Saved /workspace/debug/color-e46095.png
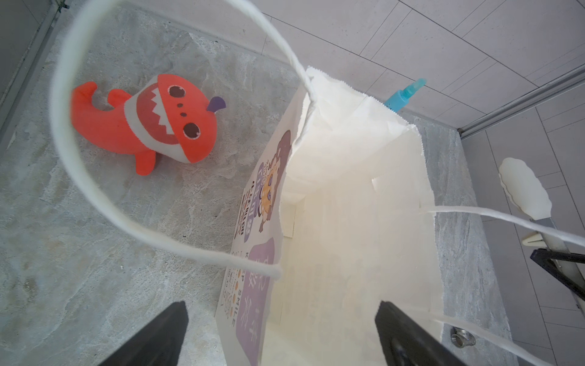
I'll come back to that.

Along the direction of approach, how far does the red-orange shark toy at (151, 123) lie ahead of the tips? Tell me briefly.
23.3 cm.
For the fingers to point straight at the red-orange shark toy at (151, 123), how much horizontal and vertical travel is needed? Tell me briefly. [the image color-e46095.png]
About 17.9 cm to the left and 4.0 cm up.
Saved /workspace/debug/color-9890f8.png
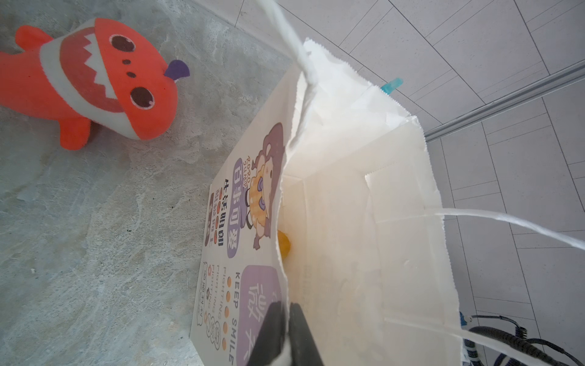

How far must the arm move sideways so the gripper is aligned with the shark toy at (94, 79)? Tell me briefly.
Roughly 19.4 cm to the left for the shark toy at (94, 79).
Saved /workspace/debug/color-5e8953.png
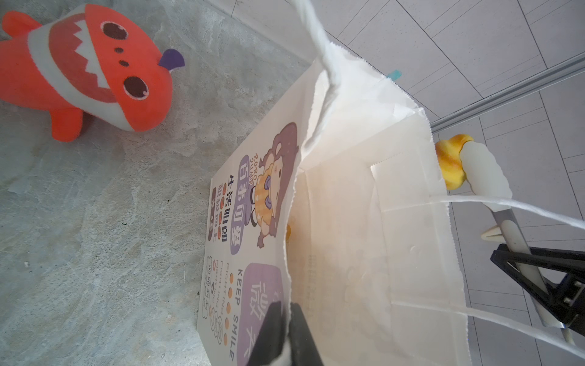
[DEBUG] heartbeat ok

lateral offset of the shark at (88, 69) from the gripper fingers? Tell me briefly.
19.7 cm to the left or so.
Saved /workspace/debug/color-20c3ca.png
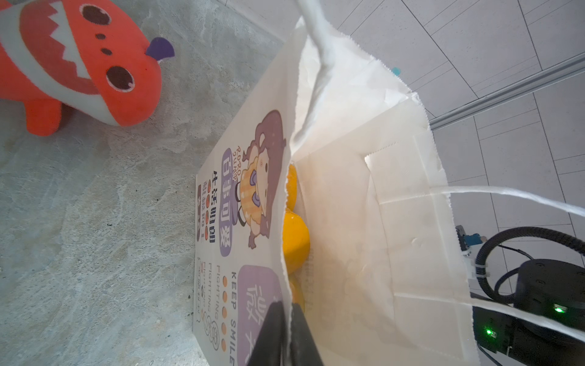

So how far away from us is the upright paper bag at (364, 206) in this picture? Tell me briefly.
Roughly 22.3 cm from the viewpoint.
